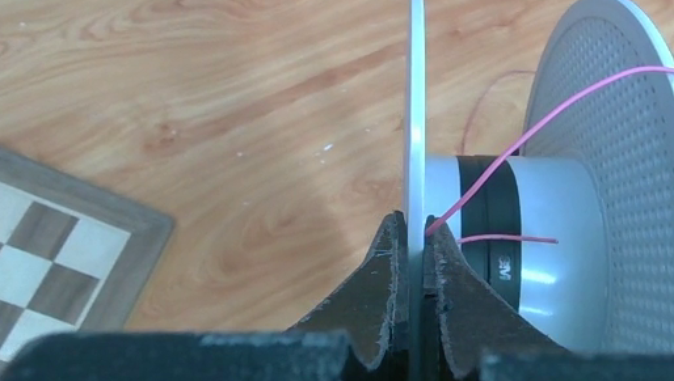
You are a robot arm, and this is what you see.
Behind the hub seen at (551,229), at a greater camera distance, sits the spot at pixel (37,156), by 26 cm.
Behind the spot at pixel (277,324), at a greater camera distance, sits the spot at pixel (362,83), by 7 cm.
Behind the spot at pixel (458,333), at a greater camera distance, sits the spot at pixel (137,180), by 36 cm.
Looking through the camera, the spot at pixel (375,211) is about 47 cm away.
